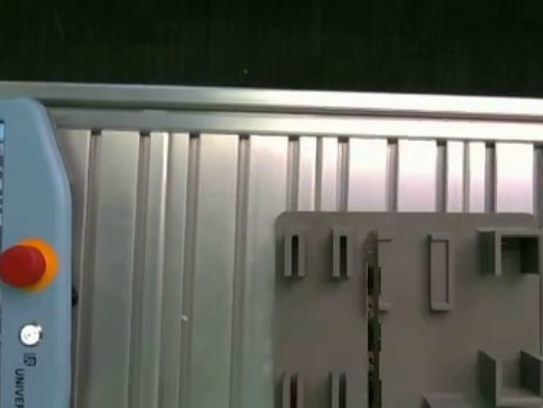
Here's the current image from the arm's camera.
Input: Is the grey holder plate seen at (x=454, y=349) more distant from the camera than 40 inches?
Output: nope
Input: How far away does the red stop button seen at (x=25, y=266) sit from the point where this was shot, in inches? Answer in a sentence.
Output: The distance between the lens and the red stop button seen at (x=25, y=266) is 16.0 inches.
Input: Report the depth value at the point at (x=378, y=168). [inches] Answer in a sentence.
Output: Seen from the camera, the point at (x=378, y=168) lies at a depth of 17.7 inches.
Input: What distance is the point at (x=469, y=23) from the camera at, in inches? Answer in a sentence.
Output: The point at (x=469, y=23) lies at roughly 48.5 inches from the camera.
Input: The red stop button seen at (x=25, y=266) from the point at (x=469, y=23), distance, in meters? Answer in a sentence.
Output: Measured in 3D, the distance from the red stop button seen at (x=25, y=266) to the point at (x=469, y=23) is 1.117 meters.
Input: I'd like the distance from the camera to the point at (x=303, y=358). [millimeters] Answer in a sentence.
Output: The distance from the camera to the point at (x=303, y=358) is 439 millimeters.
